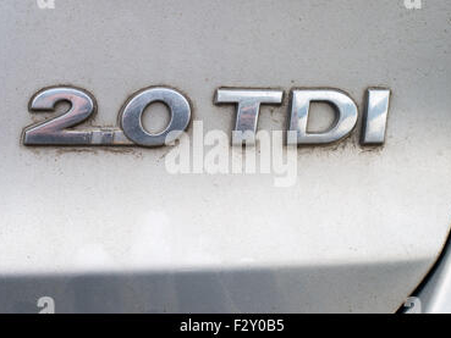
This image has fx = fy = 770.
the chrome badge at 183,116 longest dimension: 143 mm
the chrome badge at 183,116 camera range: 302 mm
